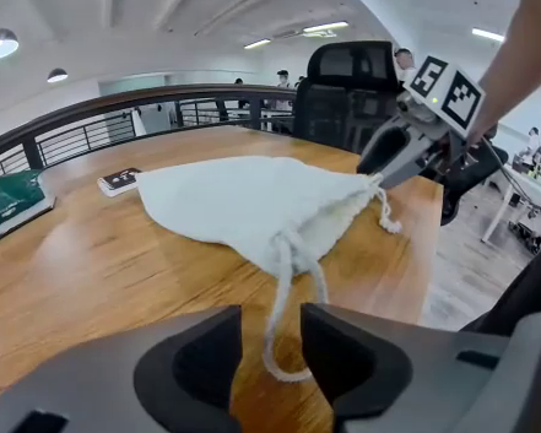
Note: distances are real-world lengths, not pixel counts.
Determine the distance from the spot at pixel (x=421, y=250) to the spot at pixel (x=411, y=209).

4.3 inches

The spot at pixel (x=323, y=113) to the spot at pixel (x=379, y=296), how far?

28.5 inches

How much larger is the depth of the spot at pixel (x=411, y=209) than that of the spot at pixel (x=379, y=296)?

4.9 inches

